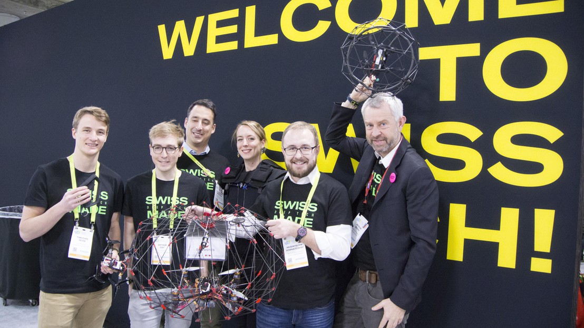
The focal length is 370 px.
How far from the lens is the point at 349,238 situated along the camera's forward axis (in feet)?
6.40

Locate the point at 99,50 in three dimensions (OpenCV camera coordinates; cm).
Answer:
(-210, -124, 409)

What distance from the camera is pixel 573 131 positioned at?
204 centimetres

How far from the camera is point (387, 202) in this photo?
1925mm

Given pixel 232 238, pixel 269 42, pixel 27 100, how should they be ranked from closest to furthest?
pixel 232 238 → pixel 269 42 → pixel 27 100

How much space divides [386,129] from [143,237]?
1.60 m

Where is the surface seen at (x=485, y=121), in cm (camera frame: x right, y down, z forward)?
(116, -26, 223)

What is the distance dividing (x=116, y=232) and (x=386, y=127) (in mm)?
1806

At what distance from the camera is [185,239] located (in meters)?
1.96

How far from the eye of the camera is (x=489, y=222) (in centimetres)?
220

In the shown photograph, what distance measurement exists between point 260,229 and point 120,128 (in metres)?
2.65

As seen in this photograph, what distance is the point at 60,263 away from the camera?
2146 mm

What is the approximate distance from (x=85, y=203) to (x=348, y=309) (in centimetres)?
167

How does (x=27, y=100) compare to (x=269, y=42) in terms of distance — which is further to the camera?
(x=27, y=100)

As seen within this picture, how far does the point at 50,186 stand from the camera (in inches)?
85.4

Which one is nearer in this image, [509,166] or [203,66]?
[509,166]

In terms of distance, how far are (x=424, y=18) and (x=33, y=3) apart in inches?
263

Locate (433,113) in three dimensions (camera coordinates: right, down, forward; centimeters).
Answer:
(89, -32, 234)

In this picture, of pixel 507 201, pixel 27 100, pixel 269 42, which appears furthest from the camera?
pixel 27 100

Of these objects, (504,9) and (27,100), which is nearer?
(504,9)

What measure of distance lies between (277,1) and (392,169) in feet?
5.83

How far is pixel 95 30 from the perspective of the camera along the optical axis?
414cm

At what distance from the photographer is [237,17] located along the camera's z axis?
10.3ft
